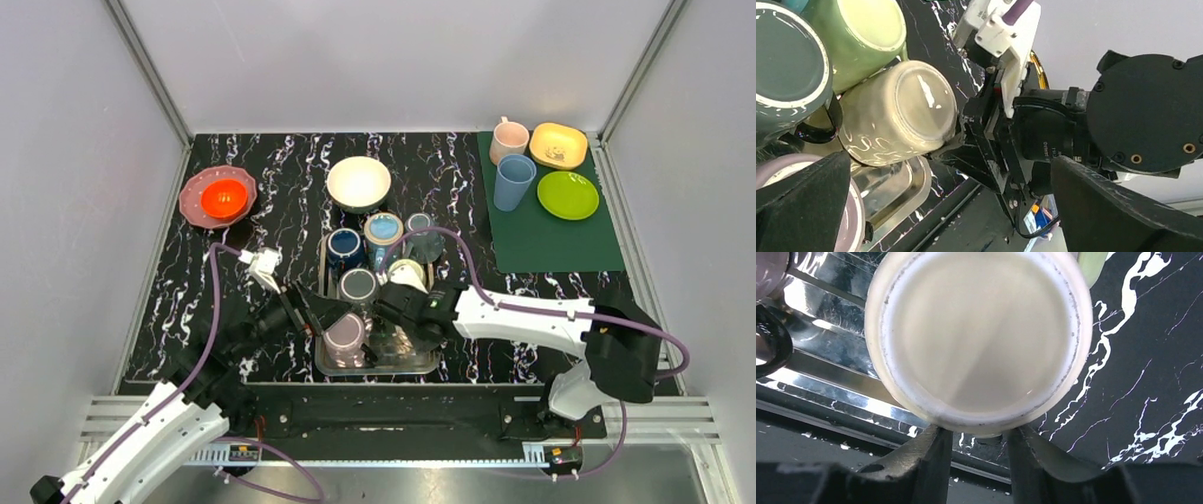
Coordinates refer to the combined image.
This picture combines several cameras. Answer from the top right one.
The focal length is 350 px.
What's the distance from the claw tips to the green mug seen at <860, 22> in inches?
Roughly 7.0 inches
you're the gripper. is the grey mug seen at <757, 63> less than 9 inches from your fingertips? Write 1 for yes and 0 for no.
1
